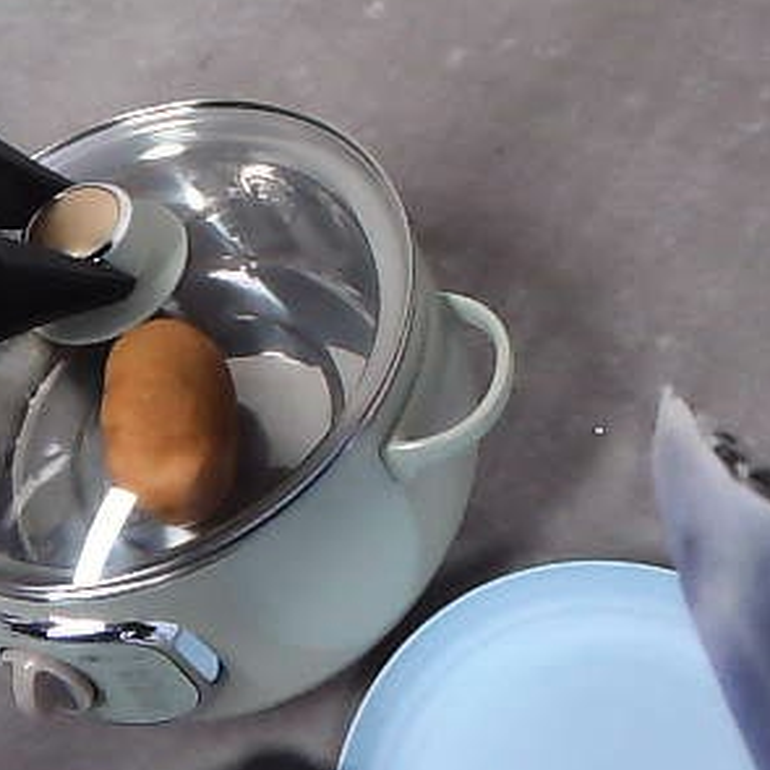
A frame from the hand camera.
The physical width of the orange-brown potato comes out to 0.06 m.
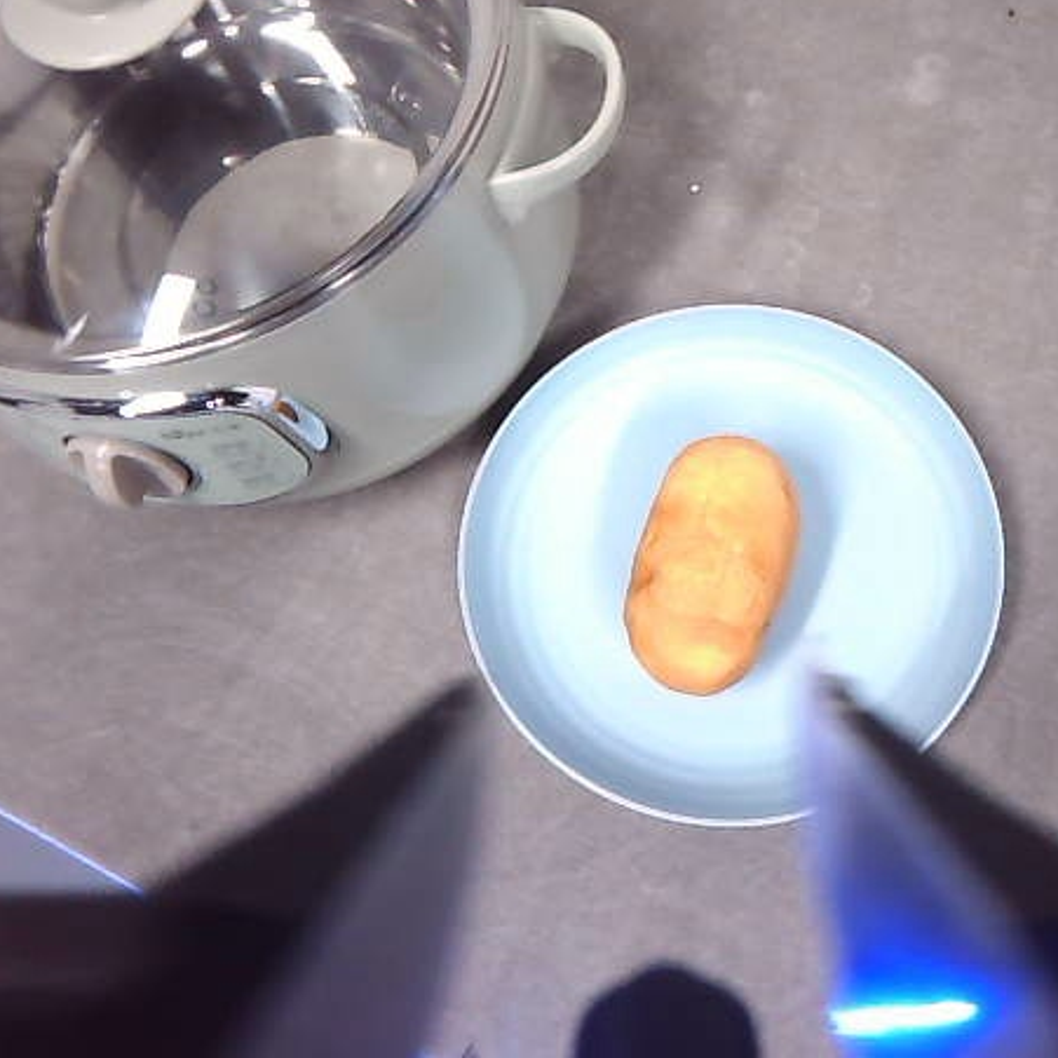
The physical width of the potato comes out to 0.05 m.
